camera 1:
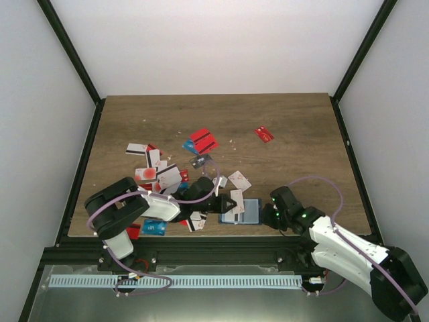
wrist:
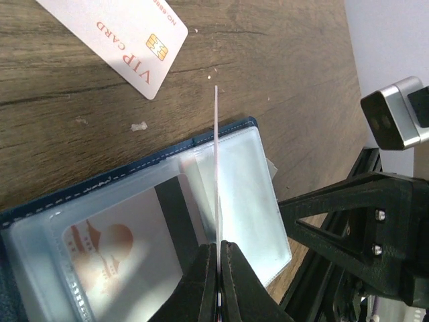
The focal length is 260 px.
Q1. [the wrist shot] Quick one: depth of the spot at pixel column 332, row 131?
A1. Maybe 33.1 centimeters.

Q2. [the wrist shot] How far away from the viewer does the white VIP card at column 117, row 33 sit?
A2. I'd say 11.4 centimeters.

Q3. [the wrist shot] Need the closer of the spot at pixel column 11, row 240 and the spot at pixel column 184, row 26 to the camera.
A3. It looks like the spot at pixel column 11, row 240 is nearer.

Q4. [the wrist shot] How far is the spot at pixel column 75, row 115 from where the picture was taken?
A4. Looks like 9.8 centimeters.

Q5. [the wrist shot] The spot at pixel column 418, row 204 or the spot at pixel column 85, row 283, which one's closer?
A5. The spot at pixel column 85, row 283 is closest.

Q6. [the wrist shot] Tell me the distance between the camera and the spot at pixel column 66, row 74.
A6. Somewhere near 9.7 centimeters.

